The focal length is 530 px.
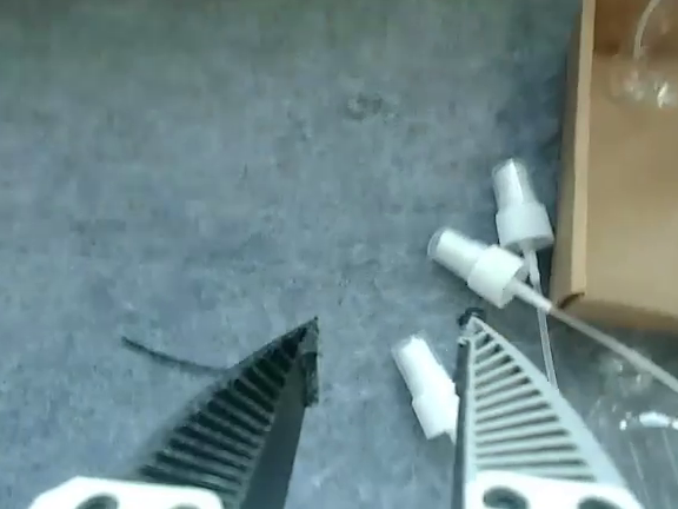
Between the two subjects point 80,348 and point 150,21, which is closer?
point 80,348

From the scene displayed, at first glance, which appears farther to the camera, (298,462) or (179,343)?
(179,343)

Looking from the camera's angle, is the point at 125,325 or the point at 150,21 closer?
the point at 125,325

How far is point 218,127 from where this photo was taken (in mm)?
300

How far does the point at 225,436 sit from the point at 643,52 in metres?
0.278

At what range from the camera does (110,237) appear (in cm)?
28.8

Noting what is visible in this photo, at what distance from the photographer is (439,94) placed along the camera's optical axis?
28.3cm

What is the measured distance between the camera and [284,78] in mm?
304

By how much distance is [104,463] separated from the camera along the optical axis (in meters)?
0.250

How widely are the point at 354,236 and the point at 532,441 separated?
0.181m

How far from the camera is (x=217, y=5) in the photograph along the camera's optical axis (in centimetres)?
33.3

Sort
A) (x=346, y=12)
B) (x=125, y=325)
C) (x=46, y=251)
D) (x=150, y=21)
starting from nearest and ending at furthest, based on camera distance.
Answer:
(x=125, y=325) → (x=46, y=251) → (x=346, y=12) → (x=150, y=21)

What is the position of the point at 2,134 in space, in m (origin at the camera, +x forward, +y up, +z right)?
(0.325, 0.073, -0.206)

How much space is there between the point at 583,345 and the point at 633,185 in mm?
79

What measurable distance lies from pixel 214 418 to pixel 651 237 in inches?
8.55

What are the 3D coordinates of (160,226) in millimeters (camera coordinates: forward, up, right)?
(285, 15, -96)

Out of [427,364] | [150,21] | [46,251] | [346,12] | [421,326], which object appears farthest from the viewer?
[150,21]

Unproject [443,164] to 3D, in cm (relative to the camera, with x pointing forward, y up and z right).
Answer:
(26.9, 4.5, 5.3)

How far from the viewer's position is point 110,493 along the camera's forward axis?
0.076m

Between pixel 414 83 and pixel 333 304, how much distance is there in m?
0.129

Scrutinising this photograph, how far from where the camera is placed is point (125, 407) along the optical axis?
256 mm

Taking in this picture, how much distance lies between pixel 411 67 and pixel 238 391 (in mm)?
234

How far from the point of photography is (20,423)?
263 mm
